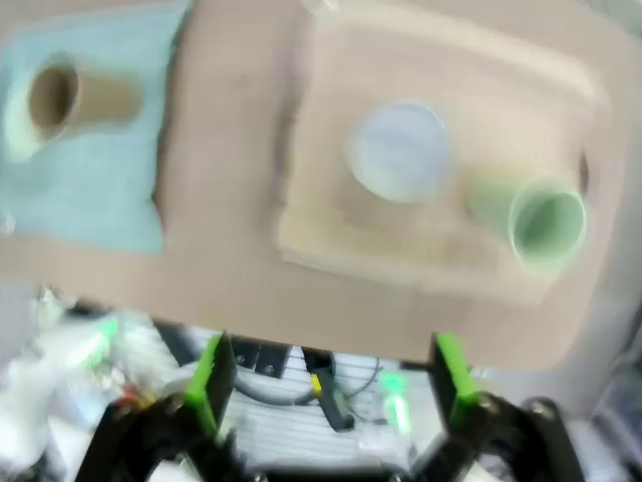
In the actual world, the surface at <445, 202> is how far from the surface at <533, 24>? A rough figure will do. Around 11 inches.
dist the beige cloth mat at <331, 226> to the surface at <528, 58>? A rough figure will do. Around 14 inches.
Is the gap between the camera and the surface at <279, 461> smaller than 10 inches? No.
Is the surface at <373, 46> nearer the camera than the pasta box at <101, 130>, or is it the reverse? No pasta box in this image.
